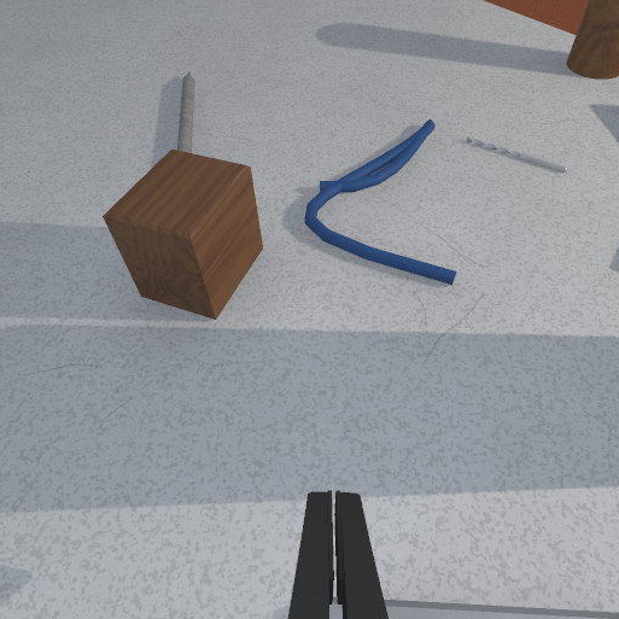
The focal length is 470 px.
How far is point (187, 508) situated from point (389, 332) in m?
0.10

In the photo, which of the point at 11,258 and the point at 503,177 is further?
the point at 503,177

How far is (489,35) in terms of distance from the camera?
0.38m

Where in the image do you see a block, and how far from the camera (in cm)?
(188, 231), 16.7 cm

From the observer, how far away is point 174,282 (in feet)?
0.63

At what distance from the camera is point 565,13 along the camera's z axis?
6.764ft

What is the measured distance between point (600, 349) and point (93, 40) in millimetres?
434

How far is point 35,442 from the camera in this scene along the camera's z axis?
17.2 cm

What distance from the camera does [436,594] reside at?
137 mm

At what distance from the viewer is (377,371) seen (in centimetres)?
18.4

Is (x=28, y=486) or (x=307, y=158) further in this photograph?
(x=307, y=158)

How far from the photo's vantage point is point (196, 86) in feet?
1.11

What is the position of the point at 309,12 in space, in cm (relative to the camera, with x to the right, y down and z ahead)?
(0.0, -26.6, 41.9)

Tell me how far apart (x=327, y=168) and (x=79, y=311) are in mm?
151

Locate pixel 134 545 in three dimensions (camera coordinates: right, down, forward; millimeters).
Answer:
(-54, 73, 149)

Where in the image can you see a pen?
[186,115]

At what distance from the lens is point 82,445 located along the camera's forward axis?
170mm

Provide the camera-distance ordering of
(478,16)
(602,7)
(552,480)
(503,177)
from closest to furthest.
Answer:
(552,480) < (503,177) < (602,7) < (478,16)

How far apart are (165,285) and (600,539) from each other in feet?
0.58

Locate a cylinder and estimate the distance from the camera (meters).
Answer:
(613,19), 0.297 meters
